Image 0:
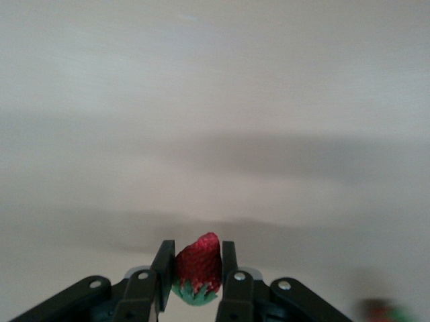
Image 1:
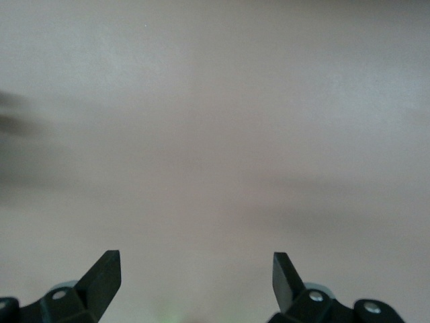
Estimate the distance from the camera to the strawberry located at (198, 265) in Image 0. approximately 0.14 metres
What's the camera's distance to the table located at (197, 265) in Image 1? approximately 0.64 metres
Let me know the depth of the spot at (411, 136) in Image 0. approximately 0.19 metres
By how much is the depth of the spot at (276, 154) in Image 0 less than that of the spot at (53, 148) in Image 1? 0.38 metres
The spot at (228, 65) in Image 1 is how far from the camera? approximately 0.54 metres
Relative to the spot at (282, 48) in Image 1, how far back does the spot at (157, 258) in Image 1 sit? approximately 0.10 metres
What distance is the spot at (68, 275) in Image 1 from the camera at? approximately 0.64 metres
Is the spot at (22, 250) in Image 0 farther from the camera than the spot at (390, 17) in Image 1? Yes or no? no
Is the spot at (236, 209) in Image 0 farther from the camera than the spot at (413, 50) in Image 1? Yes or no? no
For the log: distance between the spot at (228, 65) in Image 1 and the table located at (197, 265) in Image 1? approximately 0.47 metres
